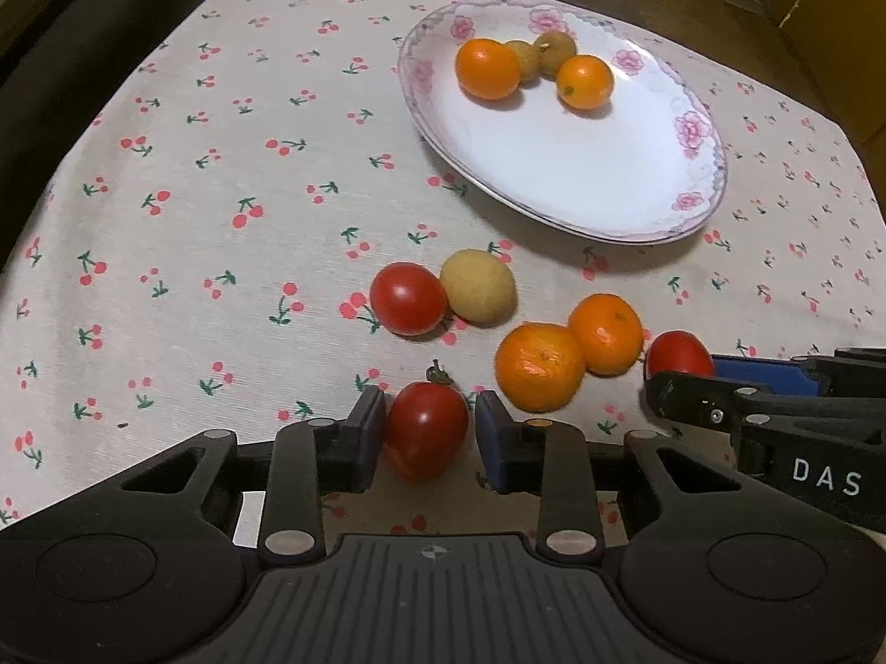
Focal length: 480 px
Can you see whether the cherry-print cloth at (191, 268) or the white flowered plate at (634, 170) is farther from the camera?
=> The white flowered plate.
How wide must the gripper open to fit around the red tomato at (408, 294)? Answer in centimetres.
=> 3.0 centimetres.
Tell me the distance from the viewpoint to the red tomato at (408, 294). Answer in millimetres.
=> 174 millimetres.
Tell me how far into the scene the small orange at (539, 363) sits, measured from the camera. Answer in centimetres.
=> 16.8 centimetres.
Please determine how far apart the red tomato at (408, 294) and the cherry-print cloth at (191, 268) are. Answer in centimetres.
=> 9.4 centimetres.
